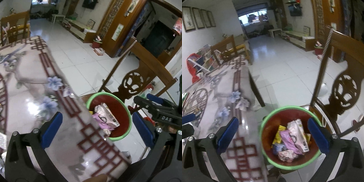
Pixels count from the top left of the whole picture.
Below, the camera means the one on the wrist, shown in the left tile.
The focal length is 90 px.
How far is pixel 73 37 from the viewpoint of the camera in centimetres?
230.3

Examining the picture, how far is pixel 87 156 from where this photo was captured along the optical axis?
186mm

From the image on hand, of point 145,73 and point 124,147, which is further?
point 124,147

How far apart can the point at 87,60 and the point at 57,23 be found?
3.191m

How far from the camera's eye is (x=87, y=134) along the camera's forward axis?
0.749ft

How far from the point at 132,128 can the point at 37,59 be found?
1.384 meters

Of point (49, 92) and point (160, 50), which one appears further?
point (160, 50)

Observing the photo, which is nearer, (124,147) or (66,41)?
(124,147)

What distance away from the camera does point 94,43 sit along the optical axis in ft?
6.837

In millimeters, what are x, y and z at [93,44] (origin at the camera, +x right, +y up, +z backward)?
(45, 1270, -2140)

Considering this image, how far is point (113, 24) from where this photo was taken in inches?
65.54

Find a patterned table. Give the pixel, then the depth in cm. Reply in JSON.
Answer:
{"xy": [28, 98], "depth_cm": 22.7}

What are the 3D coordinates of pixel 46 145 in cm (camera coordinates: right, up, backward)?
(-4.5, -5.4, -6.5)

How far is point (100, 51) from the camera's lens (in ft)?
6.609

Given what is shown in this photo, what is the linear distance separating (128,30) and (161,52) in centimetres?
216.0

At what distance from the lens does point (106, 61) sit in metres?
1.992

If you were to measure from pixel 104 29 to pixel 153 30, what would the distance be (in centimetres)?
242.4

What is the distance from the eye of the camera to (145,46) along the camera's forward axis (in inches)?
112.07
